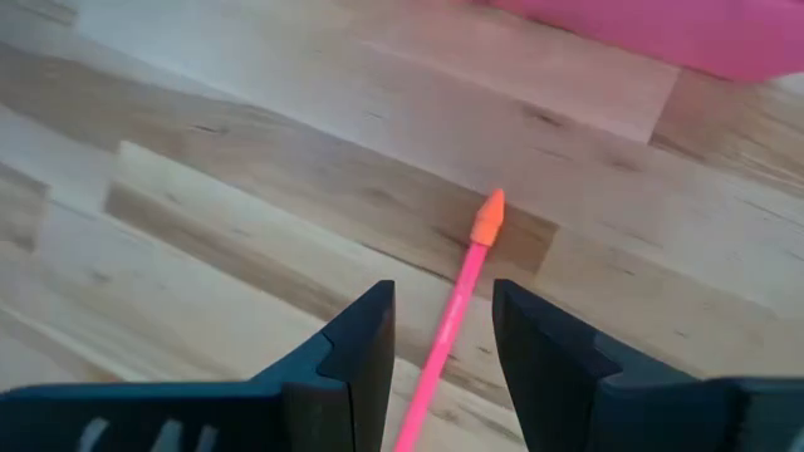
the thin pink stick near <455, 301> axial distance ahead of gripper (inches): 2.7
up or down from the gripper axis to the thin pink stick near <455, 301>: down
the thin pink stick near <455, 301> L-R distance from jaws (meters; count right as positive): 0.010
